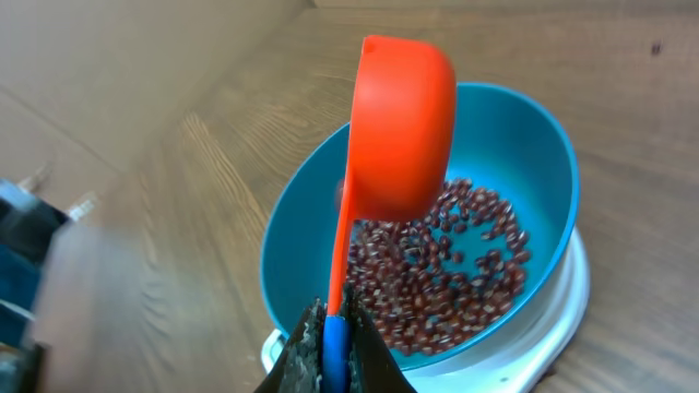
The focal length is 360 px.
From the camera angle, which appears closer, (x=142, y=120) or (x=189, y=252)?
(x=189, y=252)

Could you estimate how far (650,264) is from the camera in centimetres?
19.6

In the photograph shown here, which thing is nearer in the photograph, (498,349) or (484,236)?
(498,349)

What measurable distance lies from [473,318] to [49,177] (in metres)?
0.980

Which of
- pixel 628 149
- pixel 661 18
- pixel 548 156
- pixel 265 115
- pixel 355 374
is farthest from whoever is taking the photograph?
pixel 265 115

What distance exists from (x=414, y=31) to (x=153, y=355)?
0.531 metres

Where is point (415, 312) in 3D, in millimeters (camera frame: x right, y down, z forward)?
(39, 67, 201)

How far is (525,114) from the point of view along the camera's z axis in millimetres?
176

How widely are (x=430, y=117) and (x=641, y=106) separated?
0.254 meters

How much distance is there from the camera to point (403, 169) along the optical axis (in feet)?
0.327

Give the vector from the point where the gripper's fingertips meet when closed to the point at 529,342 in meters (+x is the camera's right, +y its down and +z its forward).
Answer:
(0.091, 0.038, 0.080)

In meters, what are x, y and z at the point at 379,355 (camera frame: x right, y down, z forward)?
(0.006, 0.030, 0.066)

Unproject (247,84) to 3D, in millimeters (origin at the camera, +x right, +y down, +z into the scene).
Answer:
(-214, -238, 763)

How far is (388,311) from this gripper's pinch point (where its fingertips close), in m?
0.122

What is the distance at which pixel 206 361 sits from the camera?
0.326 metres

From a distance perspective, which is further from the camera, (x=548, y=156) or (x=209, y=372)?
(x=209, y=372)

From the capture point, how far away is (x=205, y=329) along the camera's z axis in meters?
0.354

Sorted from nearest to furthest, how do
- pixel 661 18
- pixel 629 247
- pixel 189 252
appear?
pixel 629 247, pixel 661 18, pixel 189 252

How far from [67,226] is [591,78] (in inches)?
40.65

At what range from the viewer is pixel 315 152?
24.5 cm

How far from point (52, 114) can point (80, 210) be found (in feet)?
0.752

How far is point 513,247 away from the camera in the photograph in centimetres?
19.6

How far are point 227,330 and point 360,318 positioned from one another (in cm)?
29.8

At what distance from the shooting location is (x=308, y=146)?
46.7cm

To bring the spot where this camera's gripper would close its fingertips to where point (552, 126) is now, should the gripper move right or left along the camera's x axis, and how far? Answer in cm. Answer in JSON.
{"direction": "right", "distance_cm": 9.1}

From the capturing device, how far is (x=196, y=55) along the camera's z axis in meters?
0.817

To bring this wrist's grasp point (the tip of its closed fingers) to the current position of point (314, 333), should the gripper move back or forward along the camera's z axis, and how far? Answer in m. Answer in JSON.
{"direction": "back", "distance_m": 0.020}
